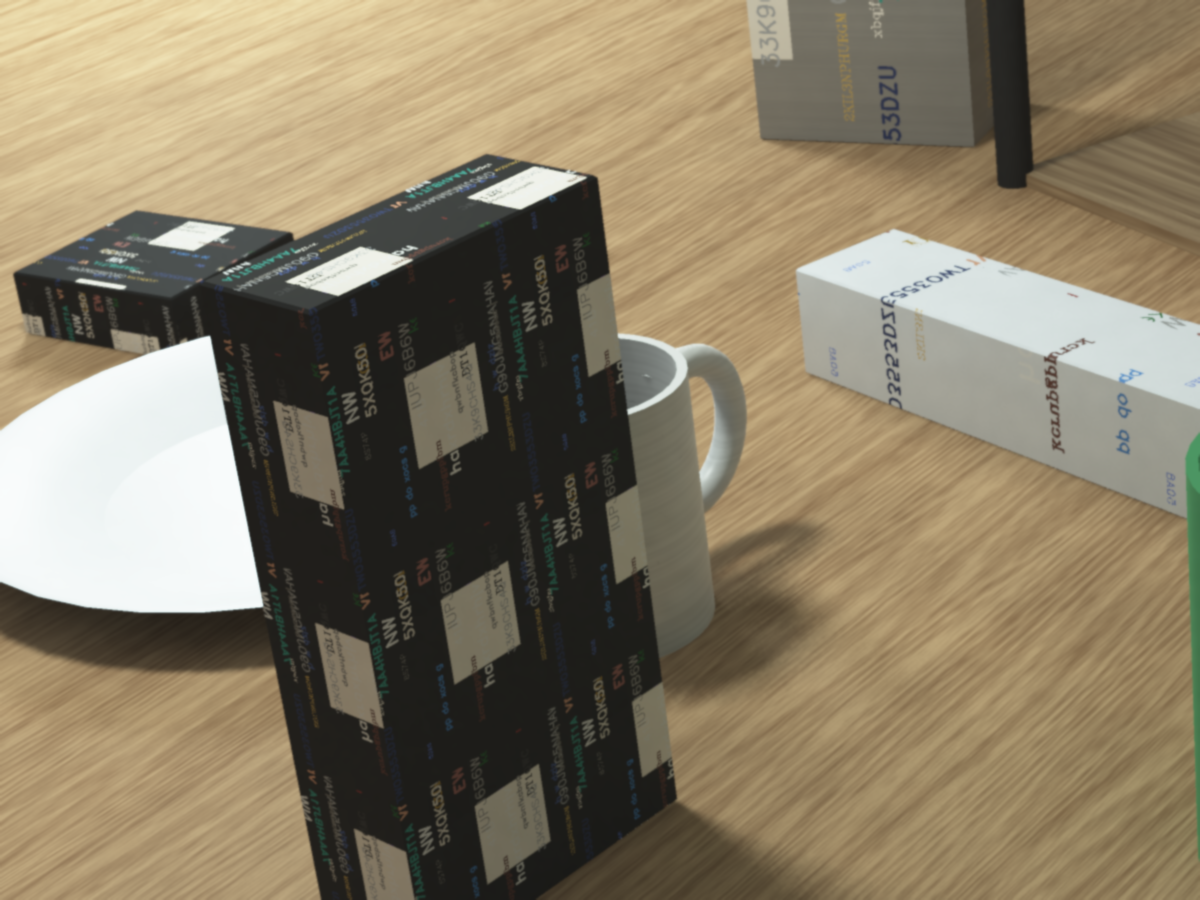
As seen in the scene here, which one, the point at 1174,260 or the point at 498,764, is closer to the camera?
the point at 498,764

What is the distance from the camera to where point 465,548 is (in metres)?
0.638

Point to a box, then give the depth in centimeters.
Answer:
(449, 534), 63.3 centimeters

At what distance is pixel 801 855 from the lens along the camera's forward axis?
0.689 m

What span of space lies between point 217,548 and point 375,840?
0.807 ft

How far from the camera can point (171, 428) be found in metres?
0.966

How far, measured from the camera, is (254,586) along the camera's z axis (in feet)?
2.749

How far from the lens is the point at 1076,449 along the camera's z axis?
85.5 cm

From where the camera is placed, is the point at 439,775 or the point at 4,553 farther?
the point at 4,553

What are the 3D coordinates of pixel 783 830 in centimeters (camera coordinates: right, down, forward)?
(4.7, 9.8, 70.0)

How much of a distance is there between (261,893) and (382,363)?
0.170 meters

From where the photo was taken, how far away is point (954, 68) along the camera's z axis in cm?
113.7

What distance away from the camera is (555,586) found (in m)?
0.664

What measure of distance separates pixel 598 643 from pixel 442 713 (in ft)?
0.177

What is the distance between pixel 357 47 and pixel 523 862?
79.3 centimetres

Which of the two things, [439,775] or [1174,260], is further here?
[1174,260]

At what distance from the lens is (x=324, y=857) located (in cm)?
67.2

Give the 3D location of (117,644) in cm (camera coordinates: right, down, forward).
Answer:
(-14.9, 6.0, 83.7)
